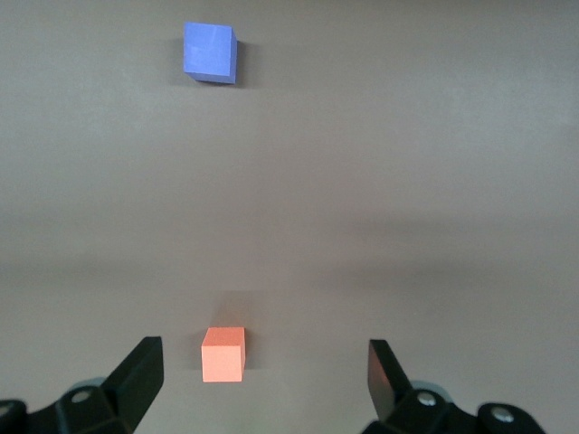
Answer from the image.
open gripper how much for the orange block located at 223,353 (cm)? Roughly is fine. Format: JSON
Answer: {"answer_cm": 7}
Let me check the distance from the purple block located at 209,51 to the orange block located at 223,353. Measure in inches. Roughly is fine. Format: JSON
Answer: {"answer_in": 17}
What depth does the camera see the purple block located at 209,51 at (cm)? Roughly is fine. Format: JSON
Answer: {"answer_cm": 45}
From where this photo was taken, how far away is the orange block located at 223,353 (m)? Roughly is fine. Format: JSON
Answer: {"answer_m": 0.54}
